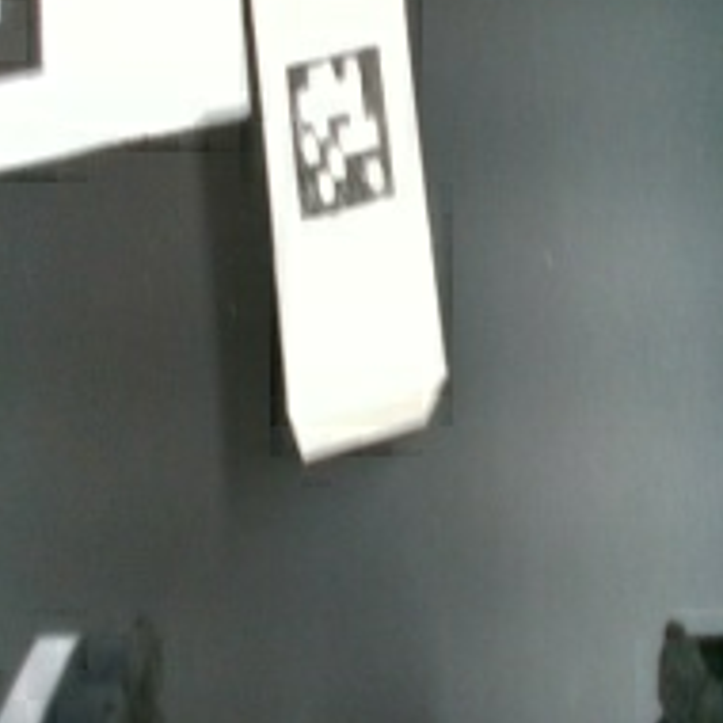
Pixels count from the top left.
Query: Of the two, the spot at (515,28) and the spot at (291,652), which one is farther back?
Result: spot at (515,28)
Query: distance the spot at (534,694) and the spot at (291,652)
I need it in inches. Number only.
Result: 2.2
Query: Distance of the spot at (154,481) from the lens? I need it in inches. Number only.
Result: 5.5
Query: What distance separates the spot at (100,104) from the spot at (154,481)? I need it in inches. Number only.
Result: 2.2
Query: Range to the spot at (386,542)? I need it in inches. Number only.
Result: 5.5
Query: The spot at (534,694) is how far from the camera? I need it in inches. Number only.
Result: 5.4
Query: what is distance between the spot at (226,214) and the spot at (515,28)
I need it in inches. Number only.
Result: 3.1
